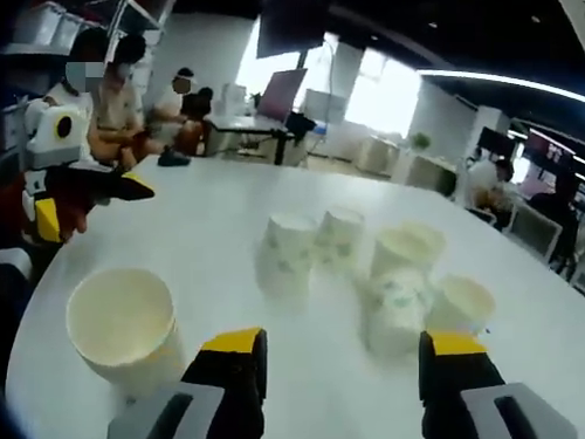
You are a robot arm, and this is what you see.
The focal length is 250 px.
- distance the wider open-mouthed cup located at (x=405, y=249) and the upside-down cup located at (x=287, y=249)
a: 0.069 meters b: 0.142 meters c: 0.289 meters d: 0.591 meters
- b
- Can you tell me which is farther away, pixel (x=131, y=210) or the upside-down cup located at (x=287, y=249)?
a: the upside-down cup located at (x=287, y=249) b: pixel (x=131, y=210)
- b
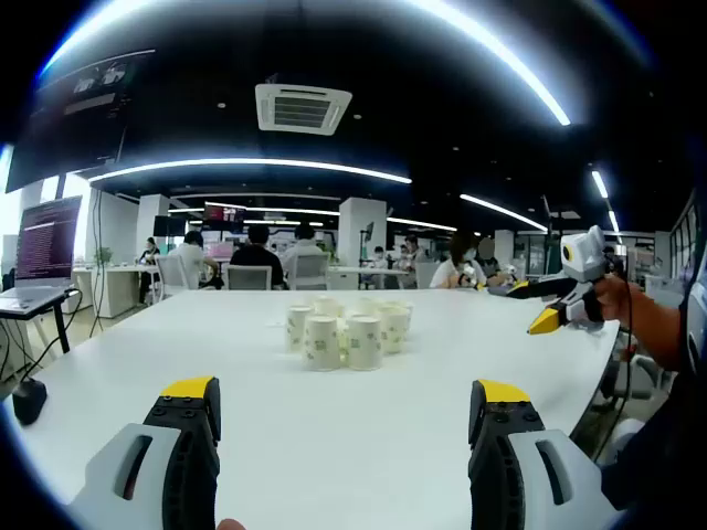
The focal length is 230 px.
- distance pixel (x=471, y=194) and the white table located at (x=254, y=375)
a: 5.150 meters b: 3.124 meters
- a
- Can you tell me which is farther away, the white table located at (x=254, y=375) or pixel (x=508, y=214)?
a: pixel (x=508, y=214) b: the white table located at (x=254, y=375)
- a
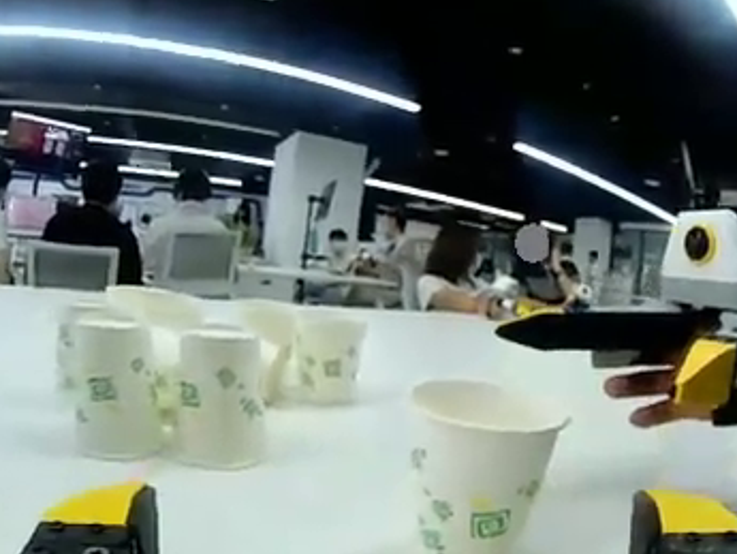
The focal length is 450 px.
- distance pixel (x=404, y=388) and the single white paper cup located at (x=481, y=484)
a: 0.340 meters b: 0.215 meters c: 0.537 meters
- a
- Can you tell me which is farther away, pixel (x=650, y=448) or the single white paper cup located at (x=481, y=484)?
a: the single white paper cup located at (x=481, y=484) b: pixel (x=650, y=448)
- b
